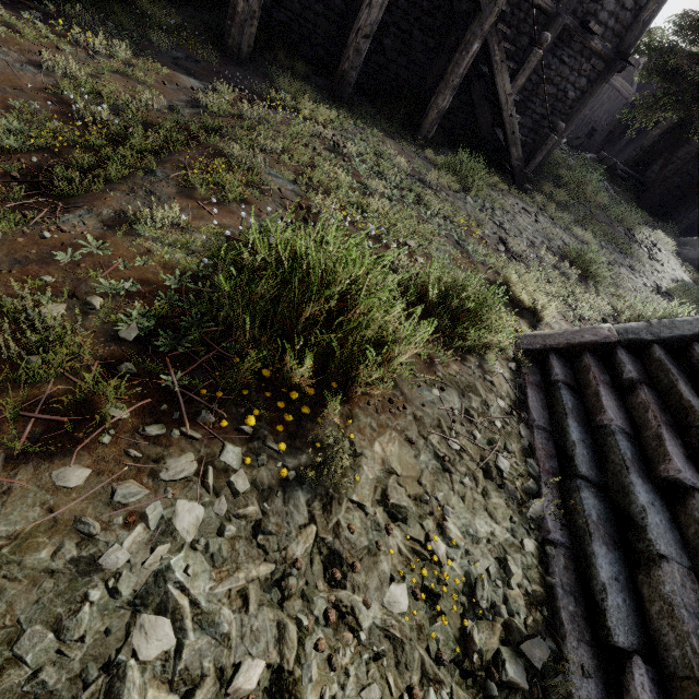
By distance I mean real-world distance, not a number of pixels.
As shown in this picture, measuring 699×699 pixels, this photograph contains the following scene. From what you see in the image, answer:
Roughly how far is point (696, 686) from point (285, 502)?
2394 millimetres

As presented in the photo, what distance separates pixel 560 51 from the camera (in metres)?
9.99

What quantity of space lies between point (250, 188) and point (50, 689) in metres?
3.99

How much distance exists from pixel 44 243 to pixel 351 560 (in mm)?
3006

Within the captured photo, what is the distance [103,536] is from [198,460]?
0.51 meters

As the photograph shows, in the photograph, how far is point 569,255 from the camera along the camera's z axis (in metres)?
7.93

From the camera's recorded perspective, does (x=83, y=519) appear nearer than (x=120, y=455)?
Yes

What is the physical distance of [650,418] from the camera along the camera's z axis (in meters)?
3.12

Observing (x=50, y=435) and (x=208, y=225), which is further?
(x=208, y=225)

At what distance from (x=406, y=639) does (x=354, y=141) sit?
7388mm

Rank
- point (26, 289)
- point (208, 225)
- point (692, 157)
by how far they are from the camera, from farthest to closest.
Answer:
point (692, 157)
point (208, 225)
point (26, 289)

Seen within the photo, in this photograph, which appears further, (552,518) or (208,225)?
(208,225)

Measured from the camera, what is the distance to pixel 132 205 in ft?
10.4

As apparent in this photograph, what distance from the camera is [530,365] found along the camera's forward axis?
390cm

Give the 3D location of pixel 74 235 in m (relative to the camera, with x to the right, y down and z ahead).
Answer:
(-2.12, -0.88, 2.70)

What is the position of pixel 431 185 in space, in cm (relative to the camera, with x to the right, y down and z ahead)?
(167, -333, 708)

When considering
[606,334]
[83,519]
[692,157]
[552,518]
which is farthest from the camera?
[692,157]

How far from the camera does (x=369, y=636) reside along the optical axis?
1.77m

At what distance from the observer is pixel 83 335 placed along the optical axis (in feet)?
6.97

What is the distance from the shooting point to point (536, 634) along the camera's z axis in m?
2.14

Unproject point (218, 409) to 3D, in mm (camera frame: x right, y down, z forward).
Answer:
(-818, 373, 2189)

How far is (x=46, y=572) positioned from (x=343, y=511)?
4.54 feet

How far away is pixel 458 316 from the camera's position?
3.93 meters
